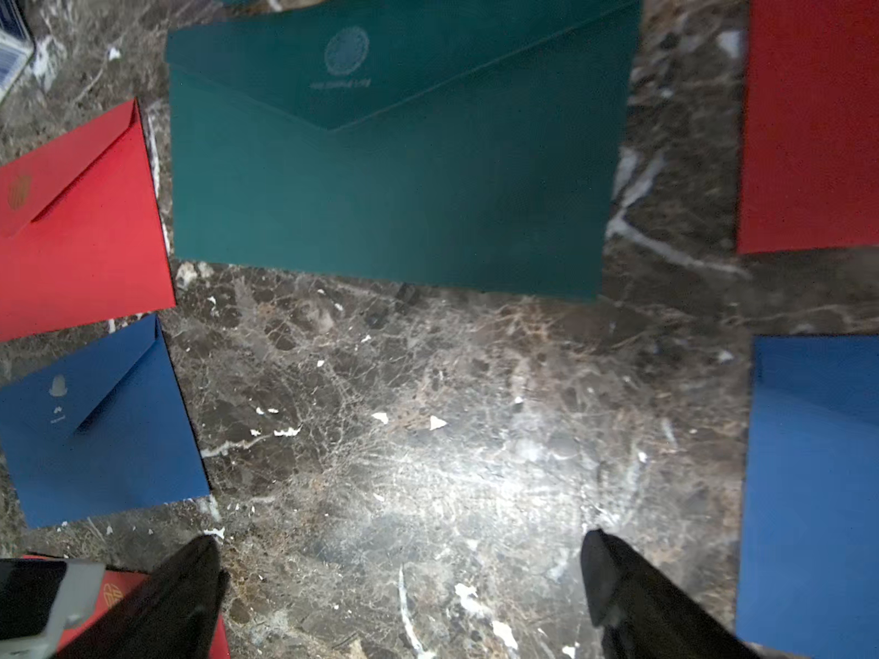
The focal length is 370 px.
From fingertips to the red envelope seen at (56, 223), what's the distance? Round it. around 30 cm
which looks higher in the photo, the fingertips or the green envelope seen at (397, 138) the green envelope seen at (397, 138)
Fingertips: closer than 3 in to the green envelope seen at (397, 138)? no
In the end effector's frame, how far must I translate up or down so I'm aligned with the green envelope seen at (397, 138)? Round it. up 9 cm
